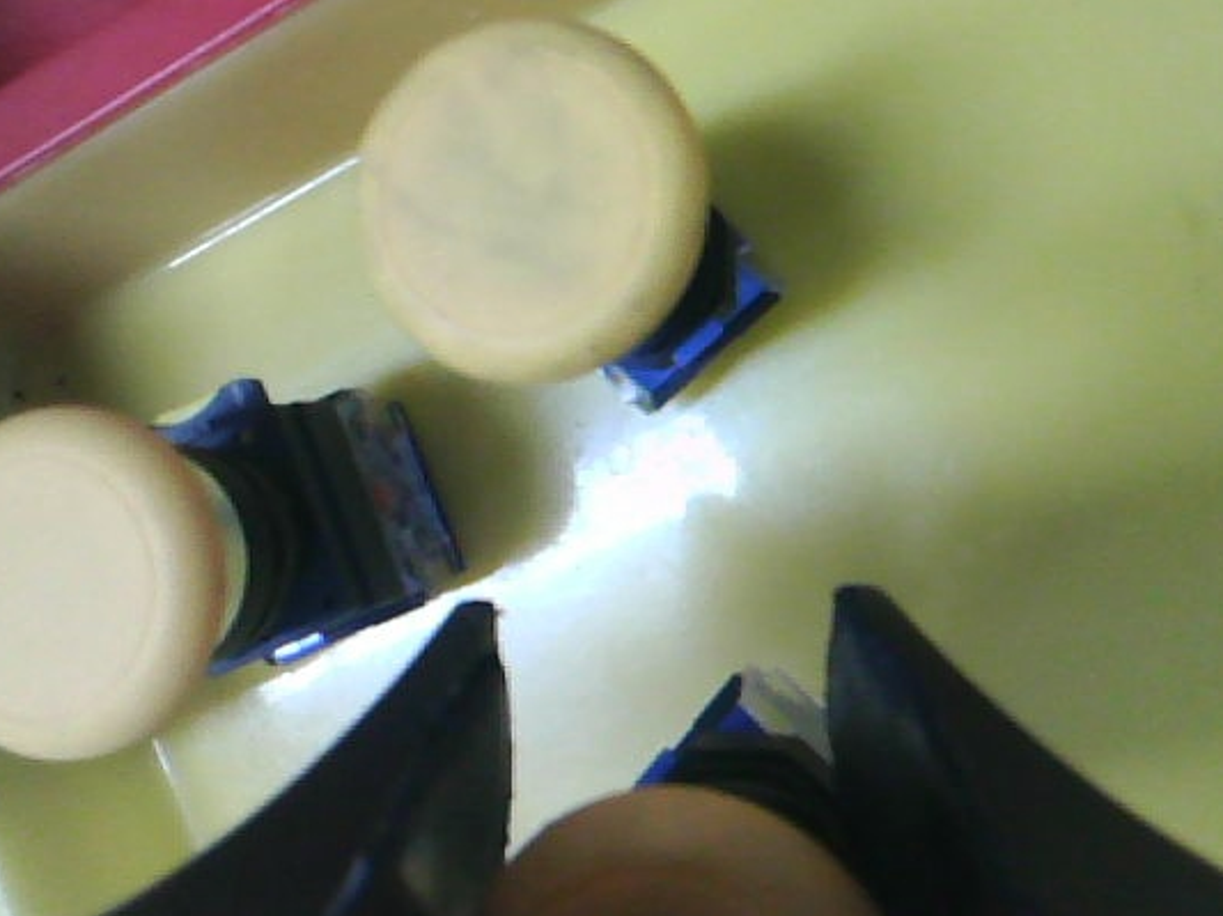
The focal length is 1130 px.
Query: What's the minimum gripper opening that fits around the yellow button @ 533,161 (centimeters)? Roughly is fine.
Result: To grasp the yellow button @ 533,161, the gripper must open about 4 cm.
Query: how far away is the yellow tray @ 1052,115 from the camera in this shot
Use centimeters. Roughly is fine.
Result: Measured from the camera, the yellow tray @ 1052,115 is 18 cm away.
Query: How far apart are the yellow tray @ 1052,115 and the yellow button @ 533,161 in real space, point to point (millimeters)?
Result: The Euclidean distance from the yellow tray @ 1052,115 to the yellow button @ 533,161 measures 101 mm.
